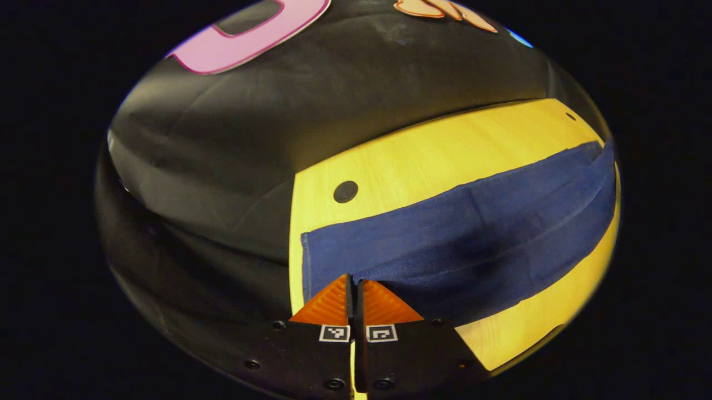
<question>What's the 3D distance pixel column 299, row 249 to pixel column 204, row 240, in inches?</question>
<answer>16.9 in</answer>
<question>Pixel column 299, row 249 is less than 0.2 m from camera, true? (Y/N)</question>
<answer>N</answer>
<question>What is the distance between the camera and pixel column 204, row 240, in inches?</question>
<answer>17.6 in</answer>
